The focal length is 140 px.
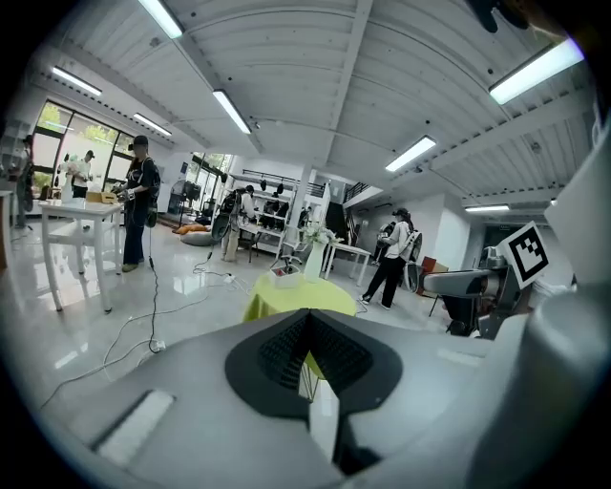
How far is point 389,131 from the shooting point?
1.84m

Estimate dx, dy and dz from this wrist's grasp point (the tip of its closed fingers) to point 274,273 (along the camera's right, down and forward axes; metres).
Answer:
(-0.168, 0.095, 0.562)

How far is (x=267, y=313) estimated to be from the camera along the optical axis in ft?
1.59

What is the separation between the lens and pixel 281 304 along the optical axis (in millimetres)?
512

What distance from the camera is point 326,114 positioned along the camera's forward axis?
6.164ft

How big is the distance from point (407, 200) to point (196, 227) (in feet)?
20.91

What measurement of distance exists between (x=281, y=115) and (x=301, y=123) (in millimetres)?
399

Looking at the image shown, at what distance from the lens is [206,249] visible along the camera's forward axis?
260.4cm

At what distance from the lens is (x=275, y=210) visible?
3.37 metres

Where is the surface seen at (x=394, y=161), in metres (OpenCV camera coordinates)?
(1.516, -1.414, 2.106)

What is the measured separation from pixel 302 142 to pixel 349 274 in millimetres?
3430

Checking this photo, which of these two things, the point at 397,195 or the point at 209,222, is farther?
the point at 397,195

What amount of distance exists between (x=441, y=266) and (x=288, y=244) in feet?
12.84

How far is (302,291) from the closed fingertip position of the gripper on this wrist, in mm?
583

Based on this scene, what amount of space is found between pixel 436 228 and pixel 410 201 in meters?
1.60

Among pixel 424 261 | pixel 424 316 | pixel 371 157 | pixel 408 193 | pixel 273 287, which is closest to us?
pixel 273 287

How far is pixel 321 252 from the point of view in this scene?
31.50 inches

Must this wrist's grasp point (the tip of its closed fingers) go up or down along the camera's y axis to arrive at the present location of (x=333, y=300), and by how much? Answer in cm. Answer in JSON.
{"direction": "down", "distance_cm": 22.2}

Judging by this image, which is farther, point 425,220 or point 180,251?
point 425,220

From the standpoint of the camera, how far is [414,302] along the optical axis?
2.52 meters

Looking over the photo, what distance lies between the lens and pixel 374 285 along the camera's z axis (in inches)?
83.67

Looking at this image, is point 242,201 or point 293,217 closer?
point 242,201

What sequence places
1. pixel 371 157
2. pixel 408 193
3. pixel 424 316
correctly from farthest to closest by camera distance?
pixel 408 193 > pixel 371 157 > pixel 424 316

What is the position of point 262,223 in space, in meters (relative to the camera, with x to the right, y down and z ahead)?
(-1.030, -0.422, 3.146)

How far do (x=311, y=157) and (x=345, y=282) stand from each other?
10.883ft

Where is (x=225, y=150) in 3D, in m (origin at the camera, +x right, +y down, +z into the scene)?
(-2.477, -2.791, 3.578)

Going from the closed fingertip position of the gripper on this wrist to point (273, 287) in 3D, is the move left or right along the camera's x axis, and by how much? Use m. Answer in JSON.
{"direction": "left", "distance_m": 0.164}
